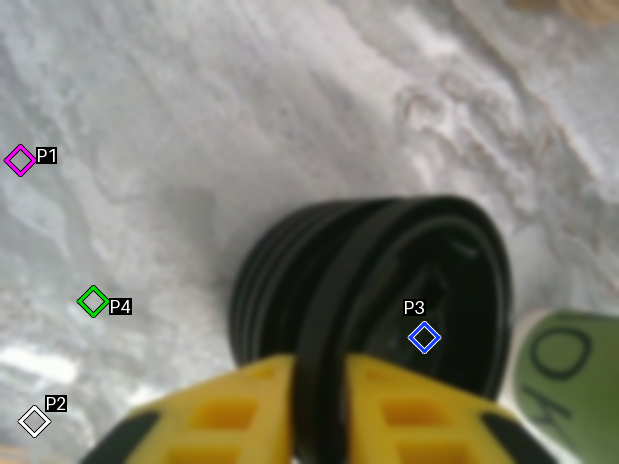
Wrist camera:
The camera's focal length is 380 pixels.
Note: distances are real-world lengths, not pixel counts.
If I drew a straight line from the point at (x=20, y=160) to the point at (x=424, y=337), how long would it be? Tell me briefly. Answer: 151 mm
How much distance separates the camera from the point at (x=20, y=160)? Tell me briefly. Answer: Estimated at 130 mm.
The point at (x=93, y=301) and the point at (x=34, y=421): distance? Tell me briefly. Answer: About 47 mm, straight-line.
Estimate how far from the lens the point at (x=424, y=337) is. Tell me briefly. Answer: I'd say 129 mm.
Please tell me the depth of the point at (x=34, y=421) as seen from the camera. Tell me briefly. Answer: 134 mm.
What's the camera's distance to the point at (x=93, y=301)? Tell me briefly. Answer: Close to 139 mm.
